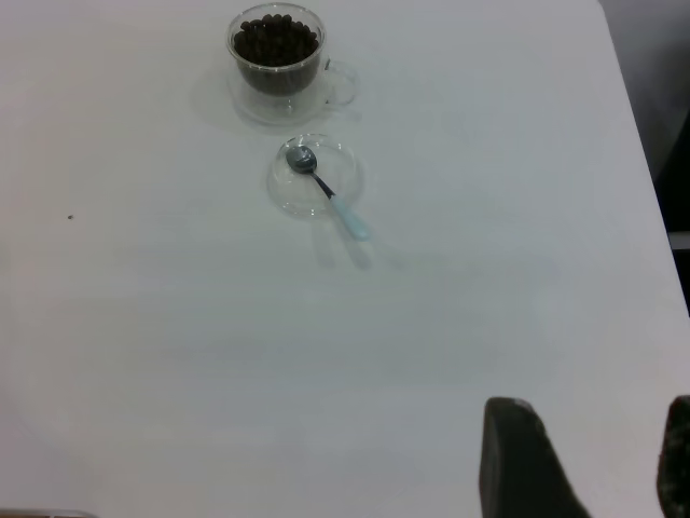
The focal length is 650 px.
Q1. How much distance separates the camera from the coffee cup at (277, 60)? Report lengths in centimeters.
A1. Roughly 57.9 centimeters.

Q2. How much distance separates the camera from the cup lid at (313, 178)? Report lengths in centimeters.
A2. Roughly 59.0 centimeters.

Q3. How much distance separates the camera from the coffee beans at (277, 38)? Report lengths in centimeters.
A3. Roughly 58.3 centimeters.

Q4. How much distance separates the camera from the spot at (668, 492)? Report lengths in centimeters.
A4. Roughly 12.6 centimeters.

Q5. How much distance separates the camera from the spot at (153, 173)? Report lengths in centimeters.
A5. Roughly 59.0 centimeters.

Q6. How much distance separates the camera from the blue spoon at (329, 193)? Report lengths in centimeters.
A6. Roughly 58.0 centimeters.

